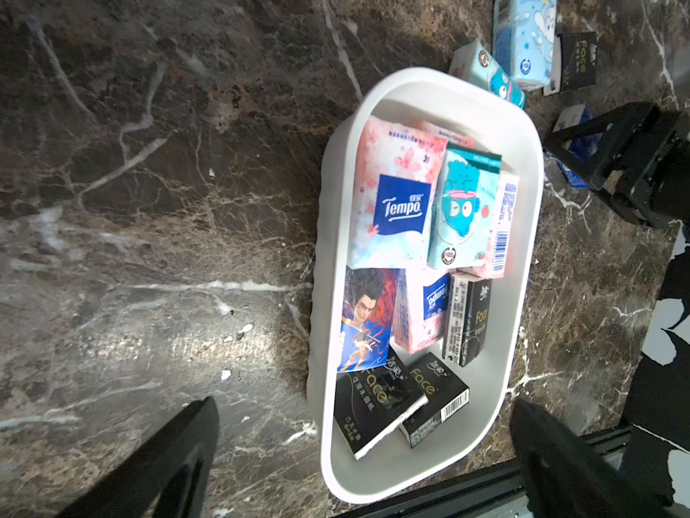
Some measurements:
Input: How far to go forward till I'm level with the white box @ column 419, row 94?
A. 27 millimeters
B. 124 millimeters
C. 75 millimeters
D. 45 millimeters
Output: B
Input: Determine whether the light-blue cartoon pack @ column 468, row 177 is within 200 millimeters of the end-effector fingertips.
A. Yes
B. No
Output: A
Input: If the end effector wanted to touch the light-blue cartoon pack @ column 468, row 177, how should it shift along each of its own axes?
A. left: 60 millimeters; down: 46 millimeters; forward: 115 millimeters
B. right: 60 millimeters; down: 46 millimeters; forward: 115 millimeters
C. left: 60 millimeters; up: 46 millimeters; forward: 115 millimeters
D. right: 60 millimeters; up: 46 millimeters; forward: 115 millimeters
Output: D
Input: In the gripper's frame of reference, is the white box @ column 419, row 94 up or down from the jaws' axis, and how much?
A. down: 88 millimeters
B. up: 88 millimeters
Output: B
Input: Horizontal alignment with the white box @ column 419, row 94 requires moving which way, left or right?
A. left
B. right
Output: B
